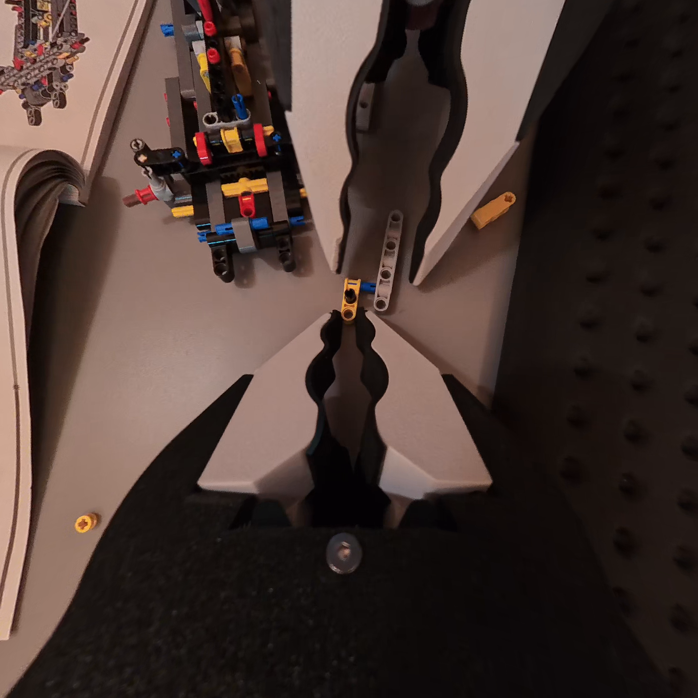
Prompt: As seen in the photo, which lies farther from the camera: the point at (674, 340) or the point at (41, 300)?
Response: The point at (41, 300) is the farther one.

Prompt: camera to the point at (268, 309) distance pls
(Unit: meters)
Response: Somewhere near 0.155 m.

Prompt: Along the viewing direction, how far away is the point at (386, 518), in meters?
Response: That's 0.137 m.

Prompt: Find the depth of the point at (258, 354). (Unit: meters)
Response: The point at (258, 354) sits about 0.152 m away.

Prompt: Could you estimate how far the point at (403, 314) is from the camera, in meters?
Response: 0.153 m.

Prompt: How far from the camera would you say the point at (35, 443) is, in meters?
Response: About 0.147 m from the camera.

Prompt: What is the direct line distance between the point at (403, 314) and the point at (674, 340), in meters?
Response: My estimate is 0.117 m.

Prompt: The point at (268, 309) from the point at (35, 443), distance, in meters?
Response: My estimate is 0.134 m.

